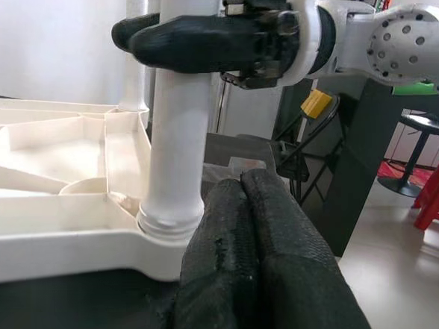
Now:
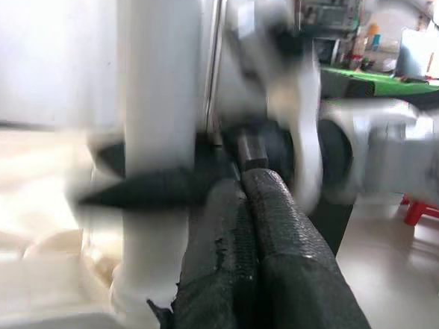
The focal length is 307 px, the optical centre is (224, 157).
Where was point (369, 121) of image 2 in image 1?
moved
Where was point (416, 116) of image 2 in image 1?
moved
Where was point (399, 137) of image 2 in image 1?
moved
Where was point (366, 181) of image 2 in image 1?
moved
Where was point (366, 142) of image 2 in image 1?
moved
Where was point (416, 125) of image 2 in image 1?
moved
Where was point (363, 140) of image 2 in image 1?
moved
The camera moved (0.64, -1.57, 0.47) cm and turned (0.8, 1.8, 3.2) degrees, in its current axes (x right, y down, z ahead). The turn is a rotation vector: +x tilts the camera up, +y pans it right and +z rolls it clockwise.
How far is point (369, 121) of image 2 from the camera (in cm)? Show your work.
In image 1: it moved, so can't triangulate
Depth ≈ 22.0 cm
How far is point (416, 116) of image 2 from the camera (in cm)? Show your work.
In image 1: it moved, so can't triangulate
Depth ≈ 22.5 cm
